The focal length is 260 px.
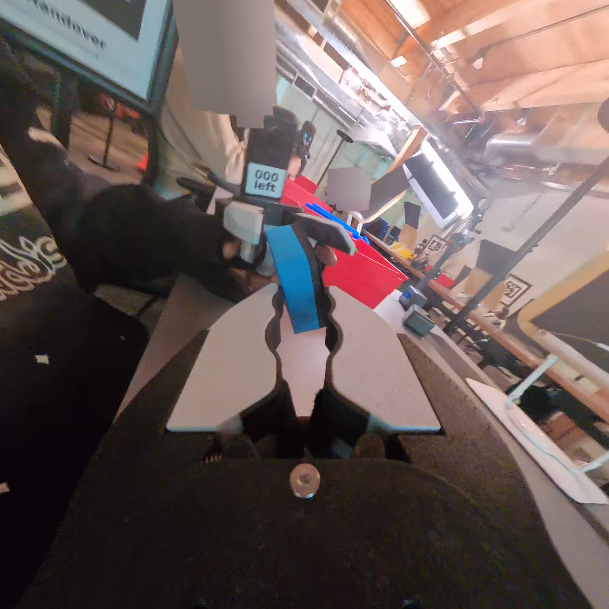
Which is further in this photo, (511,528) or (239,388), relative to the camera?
(239,388)

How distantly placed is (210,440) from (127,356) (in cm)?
22.0

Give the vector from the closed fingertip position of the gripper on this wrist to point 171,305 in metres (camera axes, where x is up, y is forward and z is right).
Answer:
(-0.009, 0.102, -0.128)

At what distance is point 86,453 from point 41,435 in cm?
2.6

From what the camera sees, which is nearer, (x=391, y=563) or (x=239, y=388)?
(x=391, y=563)

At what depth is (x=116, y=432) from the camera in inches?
2.43

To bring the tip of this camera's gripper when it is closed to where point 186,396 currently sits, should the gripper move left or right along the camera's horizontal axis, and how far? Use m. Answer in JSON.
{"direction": "left", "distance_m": 0.032}

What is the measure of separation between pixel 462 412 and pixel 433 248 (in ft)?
14.234

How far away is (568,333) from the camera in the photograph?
0.463m

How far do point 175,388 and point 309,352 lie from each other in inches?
9.67

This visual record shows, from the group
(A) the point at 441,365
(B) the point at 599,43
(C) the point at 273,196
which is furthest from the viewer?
(B) the point at 599,43

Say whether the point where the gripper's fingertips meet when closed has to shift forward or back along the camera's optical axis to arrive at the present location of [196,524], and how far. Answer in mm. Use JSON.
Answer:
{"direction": "back", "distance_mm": 100}

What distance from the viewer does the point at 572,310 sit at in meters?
0.477

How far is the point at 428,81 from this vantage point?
13.956 feet

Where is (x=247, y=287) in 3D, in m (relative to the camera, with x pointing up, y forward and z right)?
(0.021, 0.310, -0.069)

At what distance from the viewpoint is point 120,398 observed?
0.188 metres

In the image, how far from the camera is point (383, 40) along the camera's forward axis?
408.1 cm

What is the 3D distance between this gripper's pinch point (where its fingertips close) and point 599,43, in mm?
4743

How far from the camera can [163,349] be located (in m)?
0.202

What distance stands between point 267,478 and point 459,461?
0.139 feet

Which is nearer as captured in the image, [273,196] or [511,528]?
[511,528]

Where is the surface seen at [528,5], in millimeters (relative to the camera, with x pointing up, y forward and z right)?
(2668, 2278, 2000)

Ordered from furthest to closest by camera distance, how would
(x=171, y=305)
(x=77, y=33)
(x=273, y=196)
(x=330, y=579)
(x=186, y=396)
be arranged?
(x=77, y=33) → (x=273, y=196) → (x=171, y=305) → (x=186, y=396) → (x=330, y=579)

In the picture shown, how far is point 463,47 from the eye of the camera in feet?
11.905

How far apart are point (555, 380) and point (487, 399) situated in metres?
1.282

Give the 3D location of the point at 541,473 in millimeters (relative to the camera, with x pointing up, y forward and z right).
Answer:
(-253, 382, 355)

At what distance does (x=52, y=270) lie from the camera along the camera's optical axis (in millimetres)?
219
